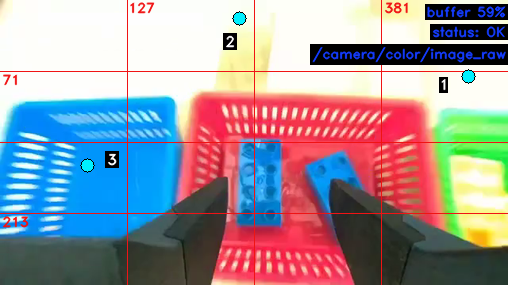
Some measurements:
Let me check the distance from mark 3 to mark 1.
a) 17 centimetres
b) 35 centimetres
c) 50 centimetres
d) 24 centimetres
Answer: b) 35 centimetres
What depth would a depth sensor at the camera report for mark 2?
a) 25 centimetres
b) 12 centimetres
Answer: a) 25 centimetres
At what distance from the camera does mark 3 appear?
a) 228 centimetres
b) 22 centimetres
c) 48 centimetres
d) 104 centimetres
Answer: b) 22 centimetres
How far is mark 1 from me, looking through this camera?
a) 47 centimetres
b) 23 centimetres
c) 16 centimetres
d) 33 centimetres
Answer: b) 23 centimetres
